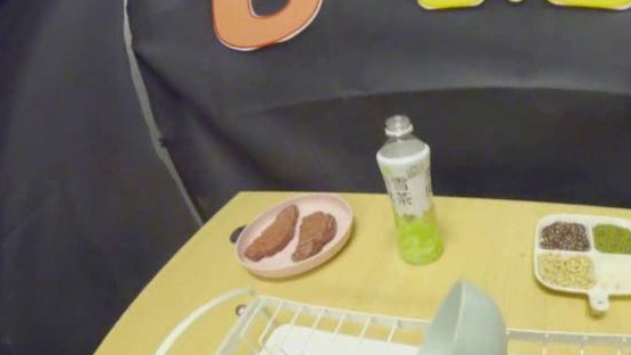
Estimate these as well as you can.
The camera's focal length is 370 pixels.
1. How far is the surface at (309, 181) to the surface at (627, 82)?
(a) 1316 millimeters
(b) 656 millimeters
b
2. The surface at (309, 181): less than 300 millimeters from camera?
(a) Yes
(b) No
b
3. What is the distance between the camera and the surface at (587, 250)?
(a) 374 millimeters
(b) 660 millimeters
a
